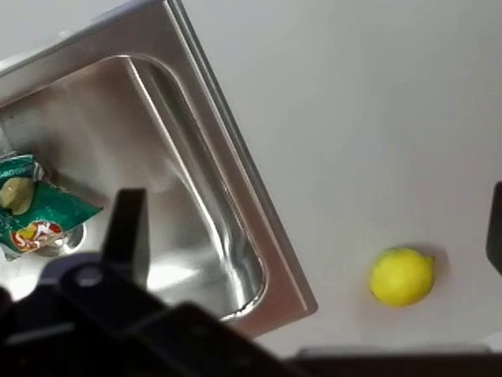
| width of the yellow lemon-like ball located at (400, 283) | 2.3 inches |
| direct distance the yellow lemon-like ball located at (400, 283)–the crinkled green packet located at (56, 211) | 13.6 inches |
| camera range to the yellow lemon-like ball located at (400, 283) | 23.9 inches |
